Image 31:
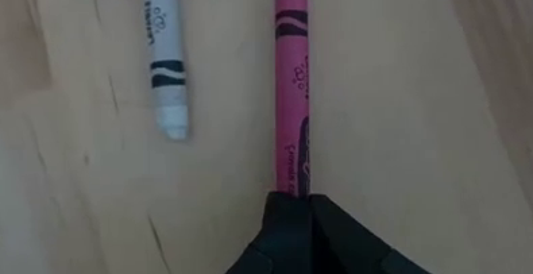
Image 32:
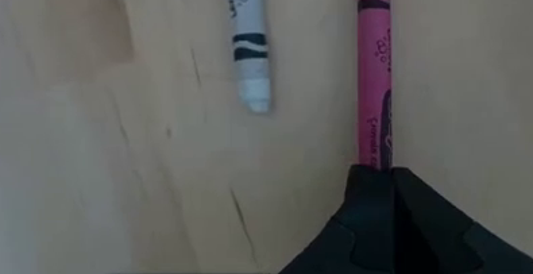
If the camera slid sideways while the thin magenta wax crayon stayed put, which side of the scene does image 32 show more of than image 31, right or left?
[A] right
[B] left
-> [B] left
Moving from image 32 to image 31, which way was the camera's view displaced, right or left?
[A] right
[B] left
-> [A] right
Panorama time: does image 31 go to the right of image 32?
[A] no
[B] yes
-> [B] yes
